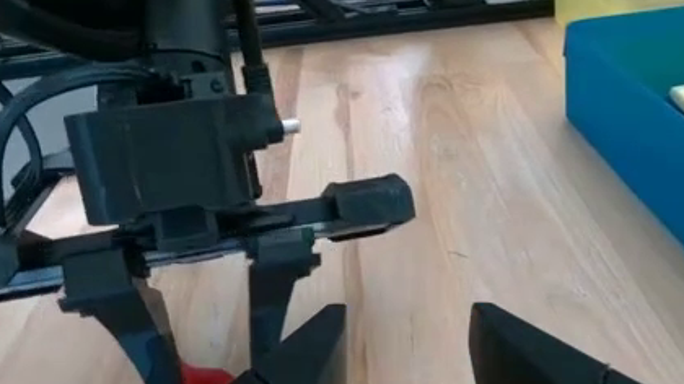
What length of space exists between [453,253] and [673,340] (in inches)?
4.50

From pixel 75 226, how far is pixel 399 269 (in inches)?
8.81

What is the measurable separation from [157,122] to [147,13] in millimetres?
48

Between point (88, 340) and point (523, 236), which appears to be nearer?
point (88, 340)

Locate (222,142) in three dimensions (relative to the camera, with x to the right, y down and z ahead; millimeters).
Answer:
(-38, -15, 170)

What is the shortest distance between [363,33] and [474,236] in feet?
1.193

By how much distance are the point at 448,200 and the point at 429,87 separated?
17.5 centimetres

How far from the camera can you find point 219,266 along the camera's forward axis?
0.308 m

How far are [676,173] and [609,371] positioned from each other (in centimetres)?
24.4

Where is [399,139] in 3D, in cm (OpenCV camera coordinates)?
(4.5, -4.0, 40.8)

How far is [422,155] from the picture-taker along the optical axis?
0.386 meters

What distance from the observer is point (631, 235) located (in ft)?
0.948

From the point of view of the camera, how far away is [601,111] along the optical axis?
0.342 metres

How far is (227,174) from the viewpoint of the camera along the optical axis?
170 mm

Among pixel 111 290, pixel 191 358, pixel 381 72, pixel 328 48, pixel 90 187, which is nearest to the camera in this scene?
pixel 90 187

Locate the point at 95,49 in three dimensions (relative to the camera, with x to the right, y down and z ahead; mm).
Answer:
(-82, -47, 181)

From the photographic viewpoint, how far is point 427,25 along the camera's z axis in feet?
1.964

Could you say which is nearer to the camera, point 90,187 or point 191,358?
point 90,187

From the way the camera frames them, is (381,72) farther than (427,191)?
Yes

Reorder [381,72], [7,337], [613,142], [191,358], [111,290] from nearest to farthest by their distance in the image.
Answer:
[111,290], [191,358], [7,337], [613,142], [381,72]

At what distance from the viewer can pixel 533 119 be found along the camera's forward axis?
16.14 inches

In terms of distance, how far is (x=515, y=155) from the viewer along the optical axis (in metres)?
0.372

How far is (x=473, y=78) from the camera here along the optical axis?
19.08 inches
